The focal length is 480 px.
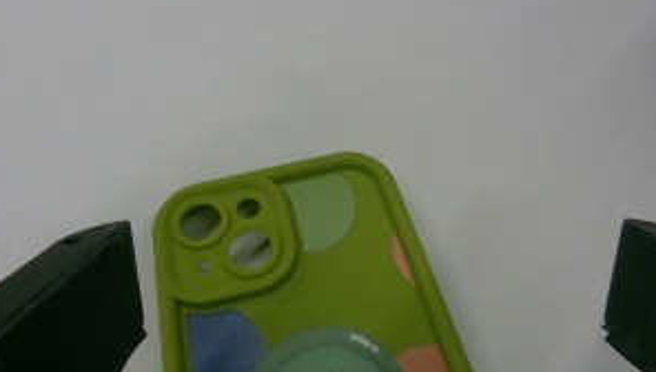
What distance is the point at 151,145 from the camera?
0.636ft

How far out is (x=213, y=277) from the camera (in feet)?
0.455

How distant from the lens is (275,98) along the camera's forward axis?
0.682 ft

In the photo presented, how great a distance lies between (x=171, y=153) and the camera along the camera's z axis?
0.626ft

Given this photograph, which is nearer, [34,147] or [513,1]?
[34,147]

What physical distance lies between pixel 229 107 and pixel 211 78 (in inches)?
0.79

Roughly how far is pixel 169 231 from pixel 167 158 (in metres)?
0.051

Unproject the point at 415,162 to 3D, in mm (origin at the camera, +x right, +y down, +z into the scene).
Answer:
(34, -9, 188)

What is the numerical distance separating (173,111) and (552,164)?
0.509 feet

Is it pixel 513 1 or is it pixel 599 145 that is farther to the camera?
pixel 513 1

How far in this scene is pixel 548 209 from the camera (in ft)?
0.573

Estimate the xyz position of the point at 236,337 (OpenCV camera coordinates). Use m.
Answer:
(-0.025, 0.041, 0.130)

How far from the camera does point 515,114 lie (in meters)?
0.200

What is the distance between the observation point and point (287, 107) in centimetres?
20.5

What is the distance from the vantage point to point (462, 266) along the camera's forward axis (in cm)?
16.2

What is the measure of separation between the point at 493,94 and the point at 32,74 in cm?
20.3

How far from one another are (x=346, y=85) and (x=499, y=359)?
127mm

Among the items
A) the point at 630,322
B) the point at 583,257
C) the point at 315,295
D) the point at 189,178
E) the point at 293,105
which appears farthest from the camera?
the point at 293,105

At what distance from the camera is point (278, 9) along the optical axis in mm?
243

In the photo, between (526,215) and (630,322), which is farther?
(526,215)

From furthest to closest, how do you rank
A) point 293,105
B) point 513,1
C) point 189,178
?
1. point 513,1
2. point 293,105
3. point 189,178

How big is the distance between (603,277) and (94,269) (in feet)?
0.511

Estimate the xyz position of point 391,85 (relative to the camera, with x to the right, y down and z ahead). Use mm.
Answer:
(28, -44, 211)
